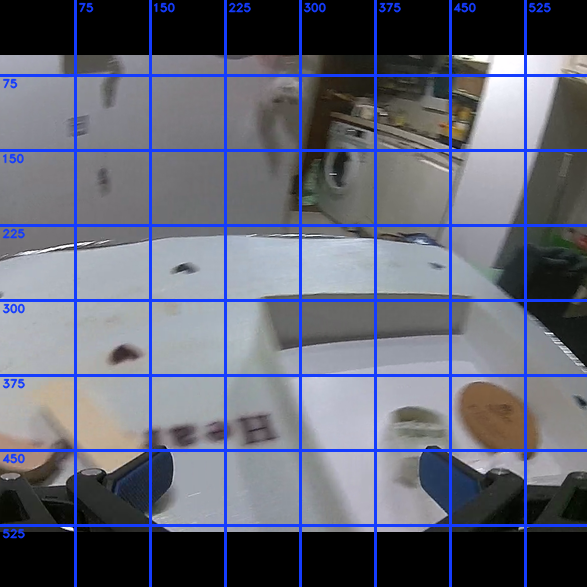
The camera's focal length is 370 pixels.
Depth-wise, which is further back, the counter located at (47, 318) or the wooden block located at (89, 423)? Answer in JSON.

{"result": "counter"}

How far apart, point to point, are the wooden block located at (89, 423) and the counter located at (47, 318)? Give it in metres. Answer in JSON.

{"result_m": 0.177}

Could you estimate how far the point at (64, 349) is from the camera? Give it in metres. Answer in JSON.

{"result_m": 0.303}

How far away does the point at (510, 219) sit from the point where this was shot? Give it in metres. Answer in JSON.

{"result_m": 1.531}

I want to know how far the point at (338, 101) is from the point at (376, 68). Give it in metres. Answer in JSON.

{"result_m": 0.573}

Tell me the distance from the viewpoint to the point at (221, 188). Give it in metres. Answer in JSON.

{"result_m": 1.119}

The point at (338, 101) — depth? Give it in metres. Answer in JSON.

{"result_m": 2.975}

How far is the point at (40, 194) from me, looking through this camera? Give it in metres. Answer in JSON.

{"result_m": 0.899}

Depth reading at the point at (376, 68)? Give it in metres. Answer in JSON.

{"result_m": 2.992}

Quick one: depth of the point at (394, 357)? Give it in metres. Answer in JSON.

{"result_m": 0.374}

